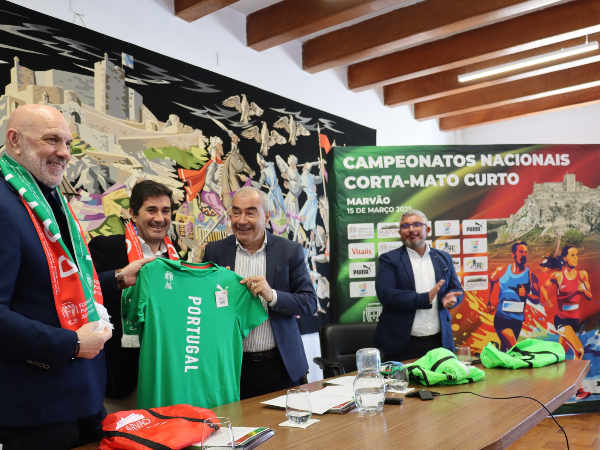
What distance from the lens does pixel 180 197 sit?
12.9 ft

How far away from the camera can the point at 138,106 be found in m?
3.70

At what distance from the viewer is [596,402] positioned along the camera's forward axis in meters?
4.93

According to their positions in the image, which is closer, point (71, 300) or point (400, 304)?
point (71, 300)

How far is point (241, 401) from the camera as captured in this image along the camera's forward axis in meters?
2.05

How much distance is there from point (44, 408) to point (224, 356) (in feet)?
3.02

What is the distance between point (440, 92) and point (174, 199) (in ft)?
11.8

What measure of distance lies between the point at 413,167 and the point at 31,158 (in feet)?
12.3

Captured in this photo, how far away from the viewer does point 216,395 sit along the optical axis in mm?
2299

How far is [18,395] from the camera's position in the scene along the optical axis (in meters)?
1.51

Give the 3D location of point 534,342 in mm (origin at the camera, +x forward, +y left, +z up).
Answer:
(2887, -1257, -627)

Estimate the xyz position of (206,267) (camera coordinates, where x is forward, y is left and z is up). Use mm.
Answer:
(2534, 444, -201)

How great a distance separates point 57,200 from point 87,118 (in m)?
1.75

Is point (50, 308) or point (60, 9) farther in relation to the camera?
point (60, 9)

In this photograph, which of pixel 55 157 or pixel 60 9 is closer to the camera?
pixel 55 157

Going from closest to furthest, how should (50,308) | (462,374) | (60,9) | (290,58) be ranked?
1. (50,308)
2. (462,374)
3. (60,9)
4. (290,58)

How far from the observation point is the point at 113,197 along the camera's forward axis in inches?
137

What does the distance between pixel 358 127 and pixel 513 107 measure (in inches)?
98.1

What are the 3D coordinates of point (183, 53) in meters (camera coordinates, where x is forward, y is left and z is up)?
(4.09, 0.89, 1.32)

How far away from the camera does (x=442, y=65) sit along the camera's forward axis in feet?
17.4

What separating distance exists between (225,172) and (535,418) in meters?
3.07

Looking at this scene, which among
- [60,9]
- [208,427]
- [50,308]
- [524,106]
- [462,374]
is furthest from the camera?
[524,106]

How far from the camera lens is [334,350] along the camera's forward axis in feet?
12.7
